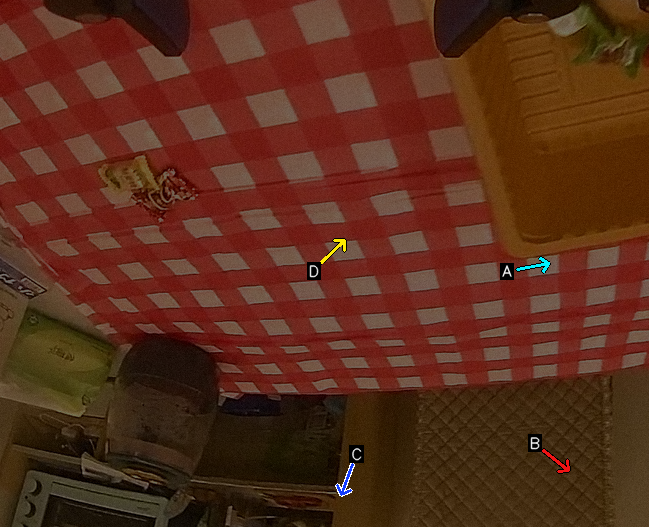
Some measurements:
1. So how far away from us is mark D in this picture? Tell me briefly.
Depth: 50.0 centimetres.
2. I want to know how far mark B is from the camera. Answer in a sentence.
It's roughly 111.3 centimetres from the lens.
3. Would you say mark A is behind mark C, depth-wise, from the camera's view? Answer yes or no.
No.
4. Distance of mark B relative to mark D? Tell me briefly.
About 91.2 centimetres, straight-line.
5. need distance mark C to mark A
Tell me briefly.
Roughly 77.5 centimetres.
